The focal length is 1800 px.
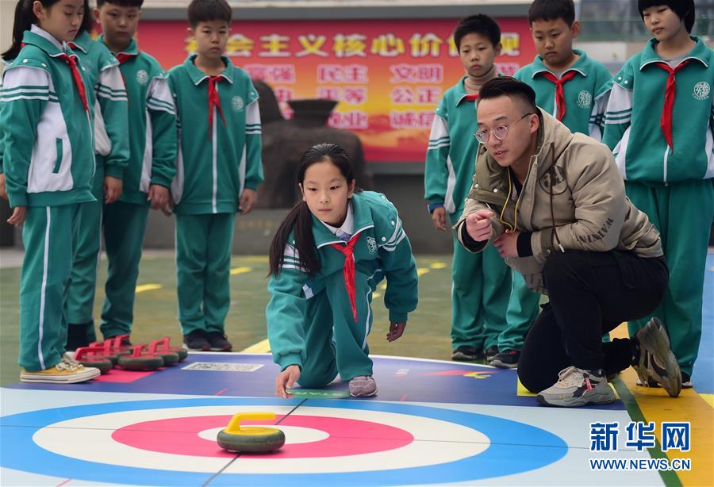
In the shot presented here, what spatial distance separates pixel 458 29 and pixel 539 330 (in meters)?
2.53

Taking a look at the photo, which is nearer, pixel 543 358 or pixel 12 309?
pixel 543 358

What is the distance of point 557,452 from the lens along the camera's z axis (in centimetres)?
488

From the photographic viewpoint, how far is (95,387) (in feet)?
21.9

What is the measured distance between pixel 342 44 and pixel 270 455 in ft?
54.0

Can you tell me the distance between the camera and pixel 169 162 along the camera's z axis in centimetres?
865

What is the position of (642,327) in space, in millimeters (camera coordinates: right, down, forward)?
(1110, 326, 7020)

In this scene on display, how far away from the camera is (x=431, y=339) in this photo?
942 centimetres

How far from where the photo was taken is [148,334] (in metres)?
9.68

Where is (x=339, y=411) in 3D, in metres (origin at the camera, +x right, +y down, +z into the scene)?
(-0.06, 0.54, 5.84)

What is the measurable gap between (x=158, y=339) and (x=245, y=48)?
39.8 ft

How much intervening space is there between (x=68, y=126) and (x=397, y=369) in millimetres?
1712

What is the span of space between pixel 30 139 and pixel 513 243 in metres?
1.91

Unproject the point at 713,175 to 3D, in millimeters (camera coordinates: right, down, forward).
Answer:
(1354, -257, 6848)

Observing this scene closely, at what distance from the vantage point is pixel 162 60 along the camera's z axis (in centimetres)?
2119

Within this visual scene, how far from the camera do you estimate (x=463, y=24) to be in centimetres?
842

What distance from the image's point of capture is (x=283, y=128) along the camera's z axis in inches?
819

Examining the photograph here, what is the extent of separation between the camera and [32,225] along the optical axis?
6844mm

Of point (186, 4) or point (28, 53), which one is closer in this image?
point (28, 53)

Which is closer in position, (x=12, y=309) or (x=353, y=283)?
(x=353, y=283)

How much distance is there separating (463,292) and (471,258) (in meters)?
0.17

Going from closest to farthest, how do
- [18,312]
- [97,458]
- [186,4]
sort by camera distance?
[97,458] < [18,312] < [186,4]

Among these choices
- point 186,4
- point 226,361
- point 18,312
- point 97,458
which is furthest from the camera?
point 186,4
